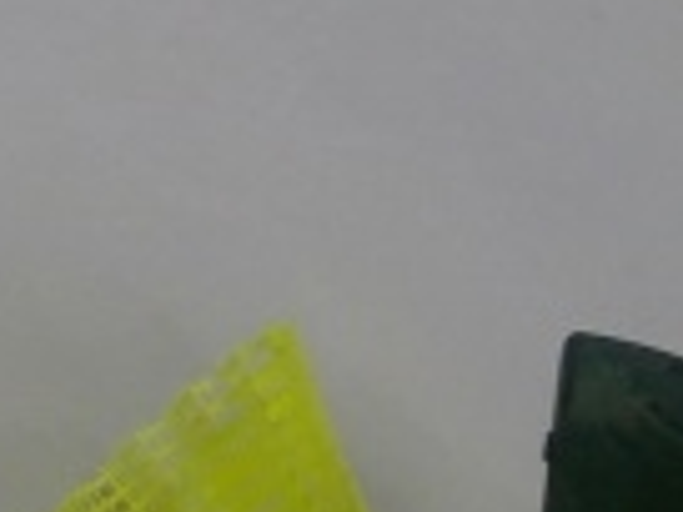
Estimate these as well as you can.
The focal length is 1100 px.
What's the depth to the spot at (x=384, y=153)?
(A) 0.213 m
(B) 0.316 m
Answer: A
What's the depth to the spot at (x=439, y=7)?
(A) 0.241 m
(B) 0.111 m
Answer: A
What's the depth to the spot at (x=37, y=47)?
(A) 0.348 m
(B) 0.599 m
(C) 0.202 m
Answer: C
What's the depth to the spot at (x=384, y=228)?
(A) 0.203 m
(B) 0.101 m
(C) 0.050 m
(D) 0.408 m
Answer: A
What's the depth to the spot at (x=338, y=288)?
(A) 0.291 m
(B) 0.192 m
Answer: B
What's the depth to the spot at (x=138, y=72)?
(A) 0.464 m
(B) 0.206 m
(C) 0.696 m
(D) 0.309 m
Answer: B
